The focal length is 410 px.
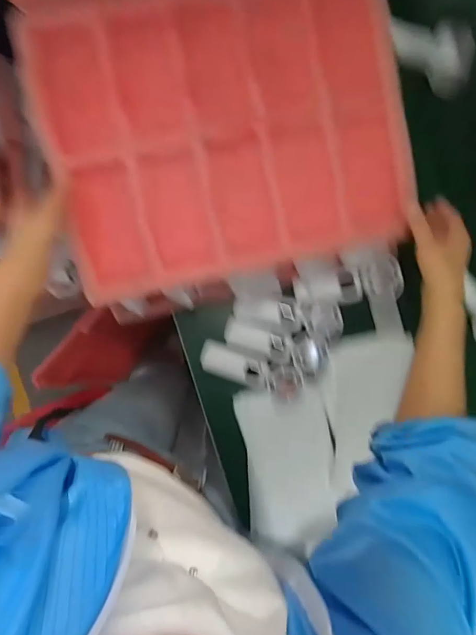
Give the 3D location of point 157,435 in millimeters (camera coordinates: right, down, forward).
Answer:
(-135, 206, 699)

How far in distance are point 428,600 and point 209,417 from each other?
41.1 centimetres

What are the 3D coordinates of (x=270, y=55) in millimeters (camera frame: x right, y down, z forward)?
(43, -311, 524)

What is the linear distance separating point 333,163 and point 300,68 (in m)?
0.117

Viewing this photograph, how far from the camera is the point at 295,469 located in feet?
2.187

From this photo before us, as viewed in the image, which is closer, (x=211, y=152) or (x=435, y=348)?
(x=435, y=348)

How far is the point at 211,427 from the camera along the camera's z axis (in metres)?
0.632

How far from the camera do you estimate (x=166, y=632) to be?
0.192 m

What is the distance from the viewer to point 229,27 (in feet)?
1.697

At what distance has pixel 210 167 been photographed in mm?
526

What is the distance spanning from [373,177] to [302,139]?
0.100 m

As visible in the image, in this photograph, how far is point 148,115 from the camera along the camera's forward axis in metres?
0.525

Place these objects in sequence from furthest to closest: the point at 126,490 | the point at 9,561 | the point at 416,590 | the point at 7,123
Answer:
the point at 7,123 → the point at 416,590 → the point at 126,490 → the point at 9,561

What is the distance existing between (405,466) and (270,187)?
36.3 centimetres

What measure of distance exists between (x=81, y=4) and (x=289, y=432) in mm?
626

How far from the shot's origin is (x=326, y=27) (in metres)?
0.516

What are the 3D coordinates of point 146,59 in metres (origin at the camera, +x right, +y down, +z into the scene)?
(-0.103, -0.296, 0.519)

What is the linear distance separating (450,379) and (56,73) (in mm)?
563

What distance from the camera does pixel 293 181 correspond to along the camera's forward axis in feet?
1.747

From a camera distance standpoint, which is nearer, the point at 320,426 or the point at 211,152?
the point at 211,152

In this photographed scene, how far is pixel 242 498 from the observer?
62.2cm

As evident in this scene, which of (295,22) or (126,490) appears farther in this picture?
(295,22)

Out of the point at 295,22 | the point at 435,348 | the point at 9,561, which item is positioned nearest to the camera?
the point at 9,561
